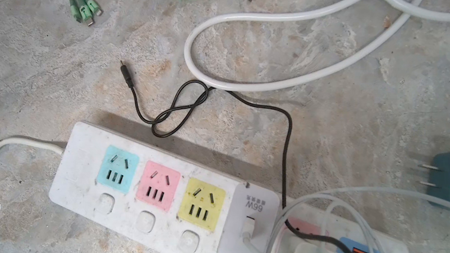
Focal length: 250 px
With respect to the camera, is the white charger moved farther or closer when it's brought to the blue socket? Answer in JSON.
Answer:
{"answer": "farther"}
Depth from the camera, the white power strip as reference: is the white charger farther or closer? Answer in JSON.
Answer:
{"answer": "closer"}
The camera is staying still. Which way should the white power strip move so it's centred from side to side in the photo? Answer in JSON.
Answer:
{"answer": "right"}
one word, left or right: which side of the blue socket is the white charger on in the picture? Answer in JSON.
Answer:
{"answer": "right"}
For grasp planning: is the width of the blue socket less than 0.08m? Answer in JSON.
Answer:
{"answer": true}
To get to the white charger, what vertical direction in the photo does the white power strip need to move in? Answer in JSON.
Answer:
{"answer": "down"}
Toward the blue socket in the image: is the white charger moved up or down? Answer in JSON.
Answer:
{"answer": "up"}
